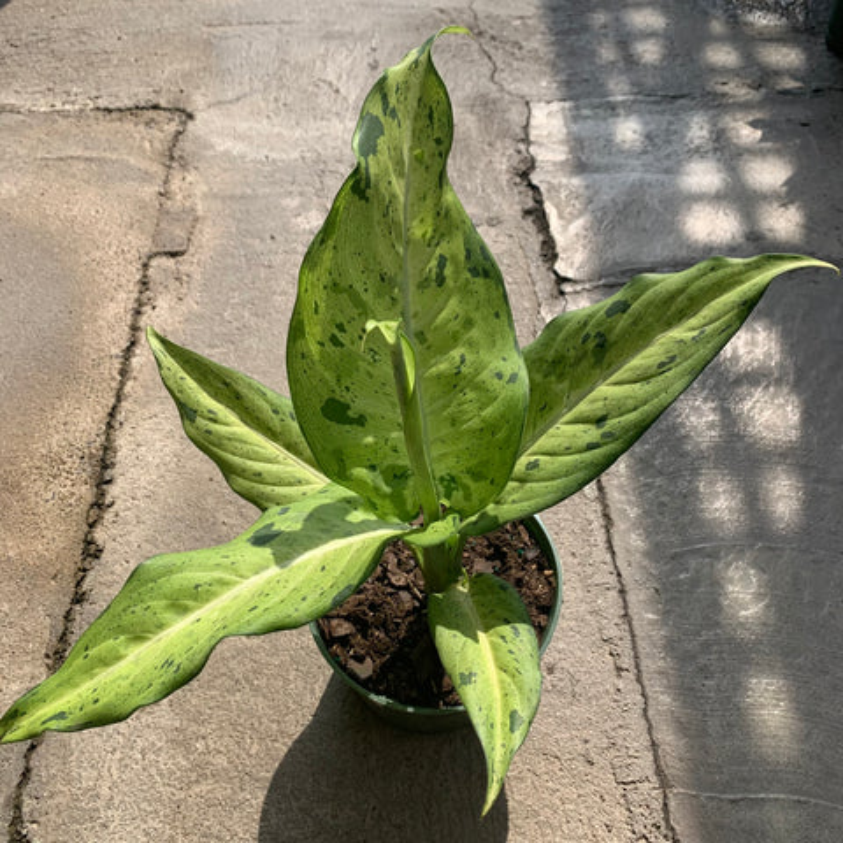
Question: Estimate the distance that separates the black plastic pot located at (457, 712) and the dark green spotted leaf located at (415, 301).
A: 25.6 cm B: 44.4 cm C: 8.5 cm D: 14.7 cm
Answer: A

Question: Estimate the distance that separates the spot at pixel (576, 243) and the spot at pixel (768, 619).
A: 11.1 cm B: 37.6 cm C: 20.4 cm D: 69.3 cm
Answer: B

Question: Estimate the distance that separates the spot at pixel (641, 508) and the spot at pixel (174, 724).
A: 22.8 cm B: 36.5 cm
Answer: B

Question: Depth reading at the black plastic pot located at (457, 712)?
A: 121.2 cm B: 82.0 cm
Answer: B

